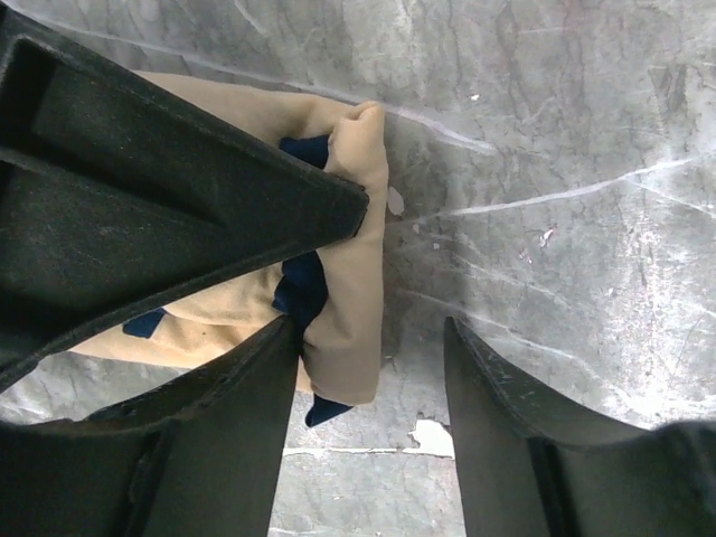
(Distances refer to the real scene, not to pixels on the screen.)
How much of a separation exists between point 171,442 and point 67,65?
7.3 cm

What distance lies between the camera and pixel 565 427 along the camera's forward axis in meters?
0.07

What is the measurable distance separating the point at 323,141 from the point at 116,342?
100 mm

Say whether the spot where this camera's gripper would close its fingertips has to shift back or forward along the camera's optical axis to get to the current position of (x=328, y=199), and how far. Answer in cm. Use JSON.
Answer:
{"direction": "back", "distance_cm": 2.5}

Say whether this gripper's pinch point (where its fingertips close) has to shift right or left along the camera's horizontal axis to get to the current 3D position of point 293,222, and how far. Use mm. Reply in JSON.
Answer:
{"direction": "left", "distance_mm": 20}

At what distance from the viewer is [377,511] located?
171 millimetres

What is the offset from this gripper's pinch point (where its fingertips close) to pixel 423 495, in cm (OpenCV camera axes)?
(1.8, 6.0, 1.7)

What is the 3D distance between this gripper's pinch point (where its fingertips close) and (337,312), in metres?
0.02

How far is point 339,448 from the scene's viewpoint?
0.17 metres

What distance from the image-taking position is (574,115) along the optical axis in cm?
13.2

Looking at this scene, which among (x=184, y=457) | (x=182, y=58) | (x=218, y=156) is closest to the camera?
(x=184, y=457)

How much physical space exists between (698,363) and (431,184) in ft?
0.32

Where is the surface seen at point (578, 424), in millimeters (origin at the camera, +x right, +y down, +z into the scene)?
(32, 23, 68)

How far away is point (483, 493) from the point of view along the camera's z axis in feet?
0.30

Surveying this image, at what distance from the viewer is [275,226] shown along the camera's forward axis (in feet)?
0.40

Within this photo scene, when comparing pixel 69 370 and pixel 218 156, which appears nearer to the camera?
pixel 218 156

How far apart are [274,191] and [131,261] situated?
1.42 inches

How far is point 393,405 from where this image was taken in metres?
0.16

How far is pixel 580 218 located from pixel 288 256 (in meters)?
0.08

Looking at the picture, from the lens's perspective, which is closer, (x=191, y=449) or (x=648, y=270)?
(x=191, y=449)

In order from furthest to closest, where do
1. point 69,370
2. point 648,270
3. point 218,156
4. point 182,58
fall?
point 69,370 → point 182,58 → point 648,270 → point 218,156

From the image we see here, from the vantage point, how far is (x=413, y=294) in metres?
0.15

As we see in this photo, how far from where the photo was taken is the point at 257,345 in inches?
4.59

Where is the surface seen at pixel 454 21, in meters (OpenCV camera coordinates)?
(0.028, -0.070, 0.135)

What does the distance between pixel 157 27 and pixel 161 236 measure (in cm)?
8.2

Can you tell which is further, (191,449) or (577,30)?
(577,30)

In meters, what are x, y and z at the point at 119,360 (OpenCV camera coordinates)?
(-0.087, 0.034, 0.182)
